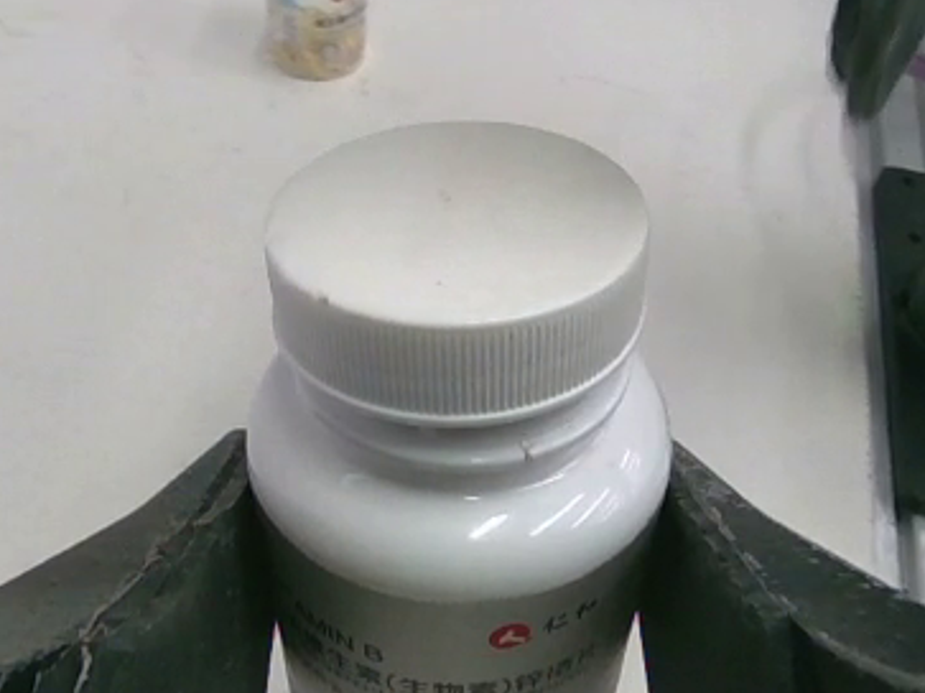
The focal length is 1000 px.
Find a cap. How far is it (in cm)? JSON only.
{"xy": [457, 263], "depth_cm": 9.3}
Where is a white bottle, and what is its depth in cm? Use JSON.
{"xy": [457, 447], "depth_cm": 9.7}
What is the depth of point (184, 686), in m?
0.094
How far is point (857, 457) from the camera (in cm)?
42.0
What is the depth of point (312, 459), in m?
0.105
